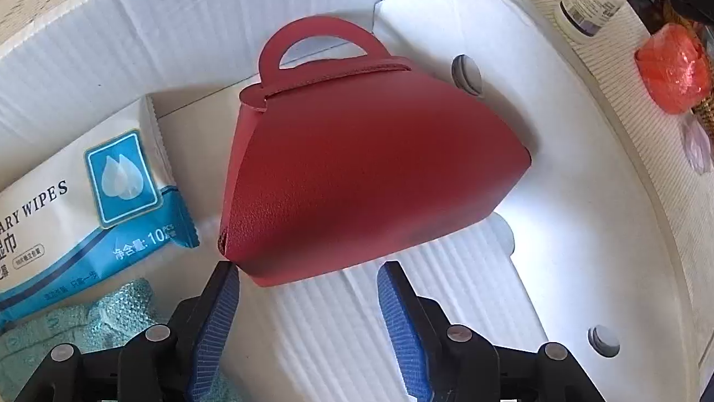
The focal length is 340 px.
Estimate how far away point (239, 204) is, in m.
0.109
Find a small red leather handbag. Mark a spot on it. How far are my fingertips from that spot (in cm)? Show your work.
Where the fingertips would meet: at (308, 264), depth: about 13.1 cm
Small red leather handbag: at (358, 160), depth: about 11.1 cm
Forward = object depth - fingertip depth = 11.1 - 13.1 = -2.0 cm
Right of the fingertips: about 1.6 cm
Down from the fingertips: about -4.0 cm
Distance = sqrt(forward^2 + right^2 + down^2) = sqrt((-2.0)^2 + 1.6^2 + (-4.0)^2) = 4.7 cm
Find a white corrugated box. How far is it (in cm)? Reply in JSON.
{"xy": [176, 27], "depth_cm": 13.9}
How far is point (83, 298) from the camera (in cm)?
14.6
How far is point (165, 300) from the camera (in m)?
0.157
